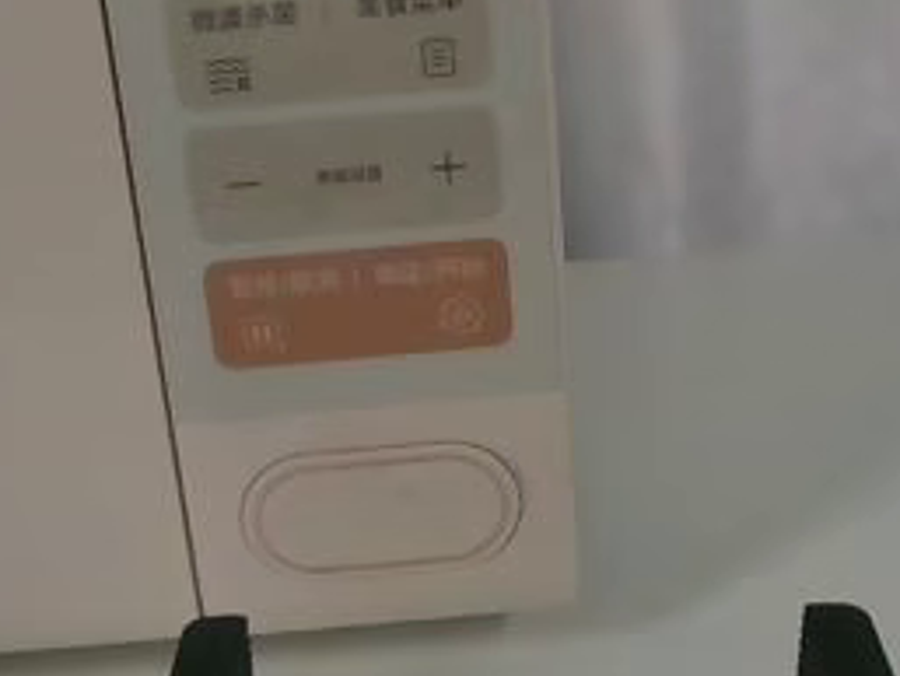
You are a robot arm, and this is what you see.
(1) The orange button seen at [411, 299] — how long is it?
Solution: Roughly 5.8 cm at its longest.
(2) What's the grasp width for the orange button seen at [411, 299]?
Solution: Approximately 2.1 cm.
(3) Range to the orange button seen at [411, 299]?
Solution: Looks like 26.7 cm.
